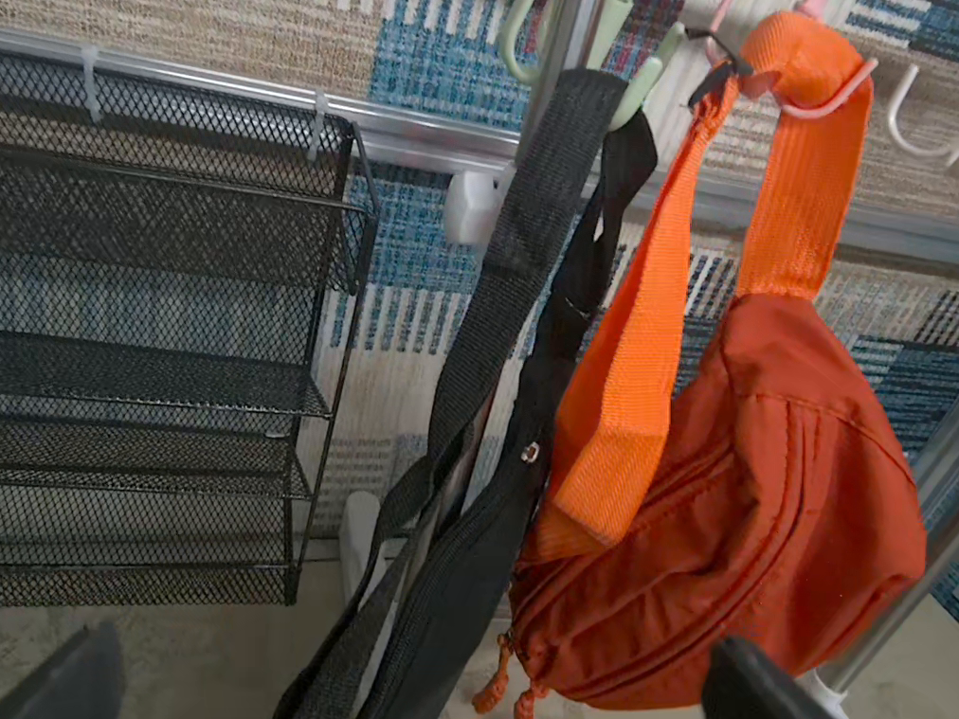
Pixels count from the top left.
From the hand's current position, the strap @ x=614, y=406 is to the right.
Looking down the gripper's axis, the fingertips are behind the strap @ x=614, y=406 by 164 millimeters.
